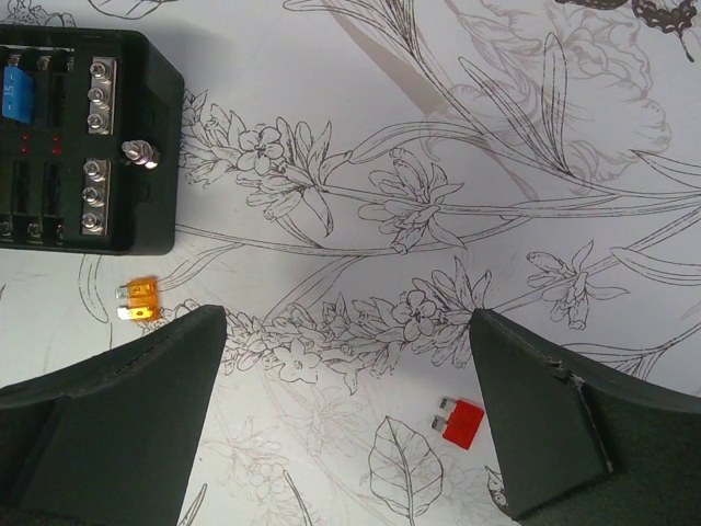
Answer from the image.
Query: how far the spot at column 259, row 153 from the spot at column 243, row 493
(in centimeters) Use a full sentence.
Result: Going straight from the spot at column 259, row 153 to the spot at column 243, row 493 covers 15.4 centimeters.
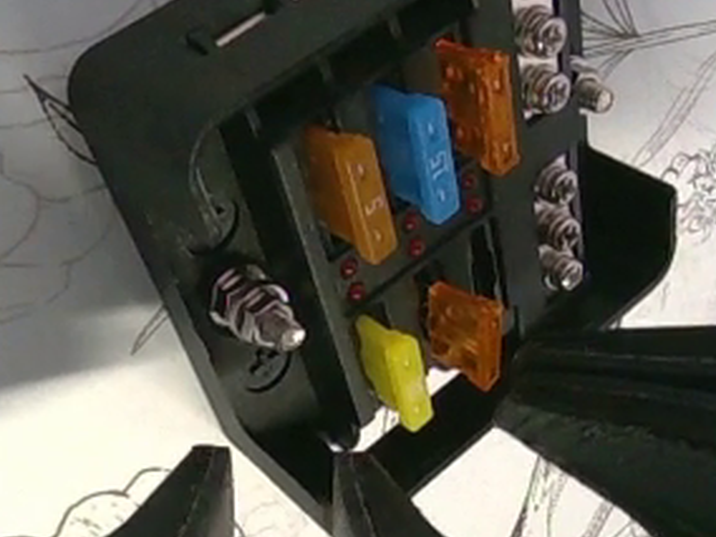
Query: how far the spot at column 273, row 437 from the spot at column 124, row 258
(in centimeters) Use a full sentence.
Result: Going straight from the spot at column 273, row 437 to the spot at column 124, row 258 covers 3.9 centimeters.
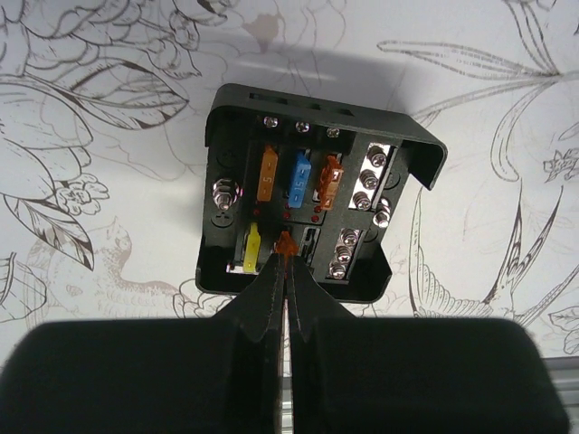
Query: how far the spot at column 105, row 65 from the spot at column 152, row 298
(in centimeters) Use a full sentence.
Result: Going straight from the spot at column 105, row 65 to the spot at column 152, row 298 covers 12.5 centimeters.
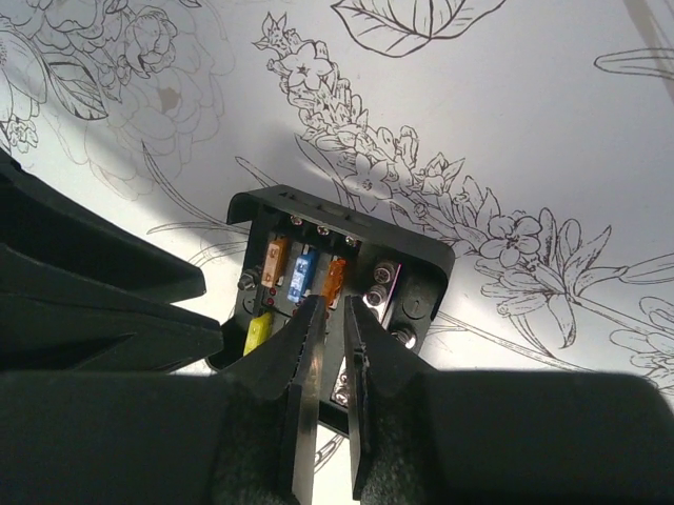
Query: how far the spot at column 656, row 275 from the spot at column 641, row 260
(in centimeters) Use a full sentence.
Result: Going straight from the spot at column 656, row 275 to the spot at column 641, row 260 covers 0.7 centimeters.
